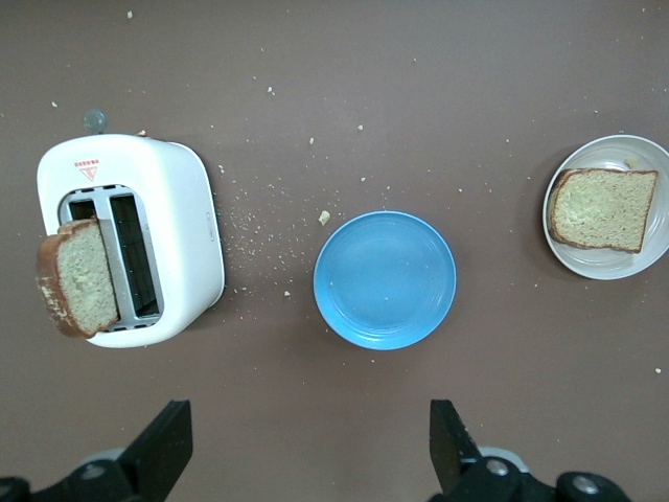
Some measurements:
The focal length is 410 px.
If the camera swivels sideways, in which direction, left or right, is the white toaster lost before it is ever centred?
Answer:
right
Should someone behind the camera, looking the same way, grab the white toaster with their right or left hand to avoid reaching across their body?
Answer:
left
